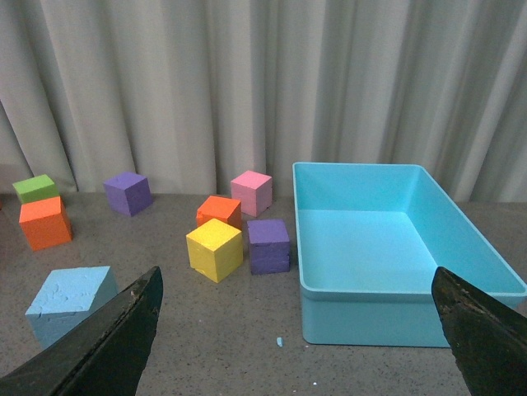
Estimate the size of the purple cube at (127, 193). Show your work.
True size ≈ 8.4 cm
Opposite edges: (108, 200), (148, 187)
Size in pixels = √((148 - 108)² + (200 - 187)²) = 42 px
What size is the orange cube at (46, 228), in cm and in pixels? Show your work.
True size ≈ 8.3 cm
Opposite edges: (38, 200), (51, 246)
Size in pixels = √((51 - 38)² + (246 - 200)²) = 48 px
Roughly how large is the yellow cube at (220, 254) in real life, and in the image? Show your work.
True size ≈ 8.3 cm
Opposite edges: (200, 227), (232, 271)
Size in pixels = √((232 - 200)² + (271 - 227)²) = 54 px
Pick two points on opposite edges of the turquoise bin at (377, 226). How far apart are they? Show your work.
True size ≈ 27.7 cm
Opposite edges: (298, 253), (501, 257)
Size in pixels = √((501 - 298)² + (257 - 253)²) = 203 px
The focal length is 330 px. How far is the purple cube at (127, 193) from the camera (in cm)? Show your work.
Depth = focal length · true size / size in pixels = 330 · 8.4 / 42 = 66.0 cm
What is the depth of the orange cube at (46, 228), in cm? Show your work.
Depth = focal length · true size / size in pixels = 330 · 8.3 / 48 = 57.1 cm
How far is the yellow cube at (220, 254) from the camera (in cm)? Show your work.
Depth = focal length · true size / size in pixels = 330 · 8.3 / 54 = 50.7 cm
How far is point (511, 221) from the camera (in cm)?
64.1
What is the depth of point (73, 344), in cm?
6.7
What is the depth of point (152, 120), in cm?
66.1
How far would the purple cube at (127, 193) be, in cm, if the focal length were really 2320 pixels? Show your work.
Depth = focal length · true size / size in pixels = 2320 · 8.4 / 42 = 464.0 cm
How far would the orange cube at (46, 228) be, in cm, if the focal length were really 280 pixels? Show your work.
Depth = focal length · true size / size in pixels = 280 · 8.3 / 48 = 48.4 cm
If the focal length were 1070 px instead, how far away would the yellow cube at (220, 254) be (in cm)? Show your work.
Depth = focal length · true size / size in pixels = 1070 · 8.3 / 54 = 164.5 cm
